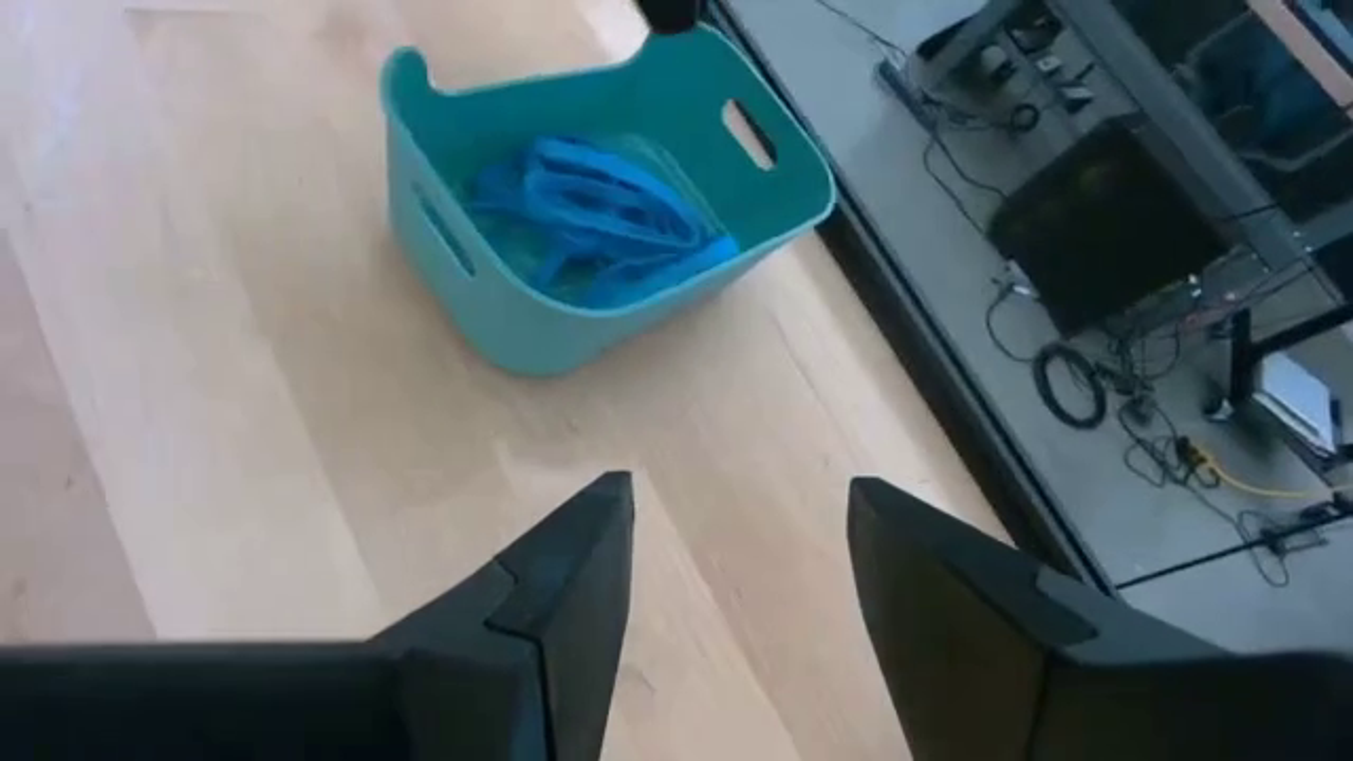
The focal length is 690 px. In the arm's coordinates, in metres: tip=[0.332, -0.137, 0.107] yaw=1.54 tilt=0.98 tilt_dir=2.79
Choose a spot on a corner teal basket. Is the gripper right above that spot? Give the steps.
Corner teal basket: pixel (641, 106)
Spot straight below the gripper: (547, 634)
Error right in the picture ≈ 0.011 m
Error up in the picture ≈ 0.215 m
Picture right, in the arm's axes = (cos(yaw), sin(yaw)) = (cos(1.54), sin(1.54)) = (0.031, 1.000)
Picture up, in the arm's axes = (-sin(yaw), cos(yaw)) = (-1.000, 0.031)
Move = error right × picture right + error up × picture up = 0.011 × (0.031, 1.000) + 0.215 × (-1.000, 0.031) = (-0.215, 0.018) m
Target = tip + move = (0.332, -0.137) + (-0.215, 0.018) = (0.117, -0.119) m
Length of the move = √((-0.215)² + 0.018²) = 0.216 m
Lined up (within 0.02 m)? 0.216 ≥ 0.02, so no
